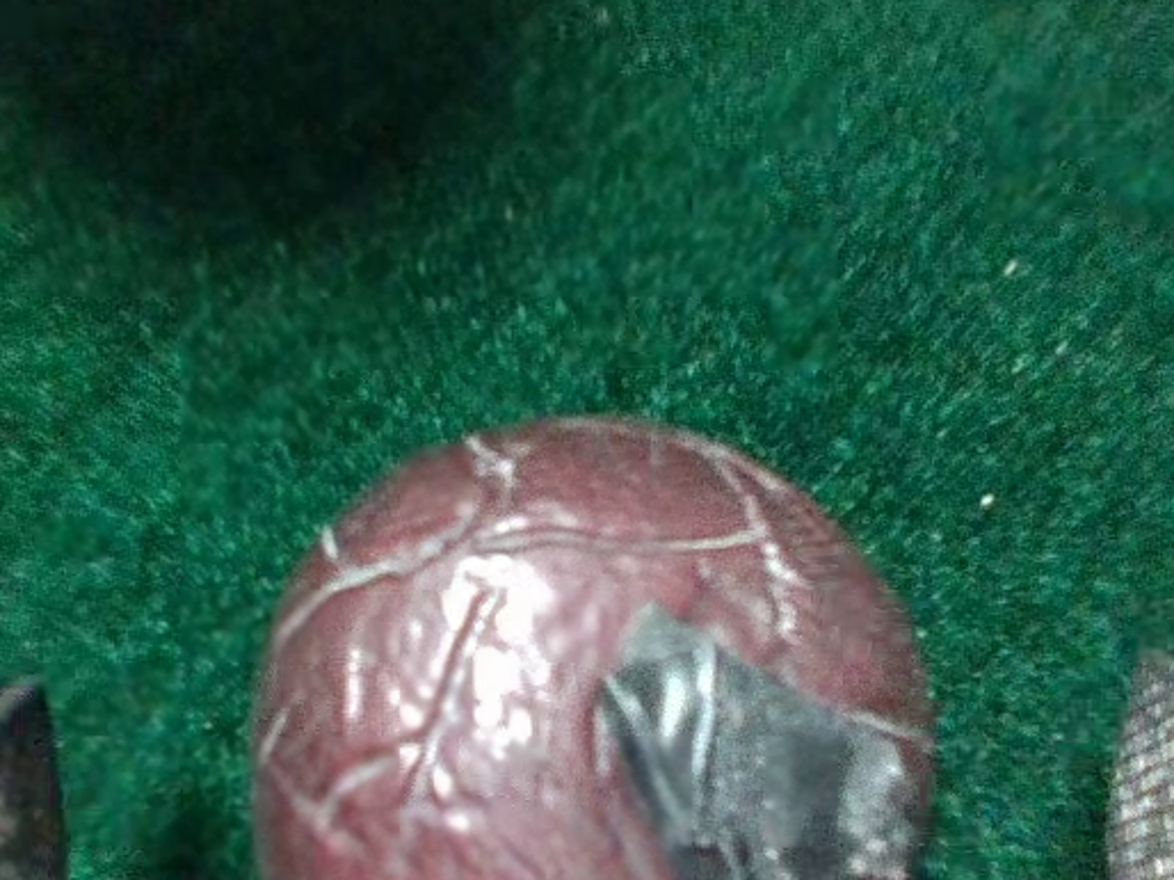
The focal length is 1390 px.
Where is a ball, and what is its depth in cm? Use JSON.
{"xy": [501, 659], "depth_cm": 10.7}
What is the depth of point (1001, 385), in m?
0.163
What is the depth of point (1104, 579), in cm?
16.2
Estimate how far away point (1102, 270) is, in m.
0.165
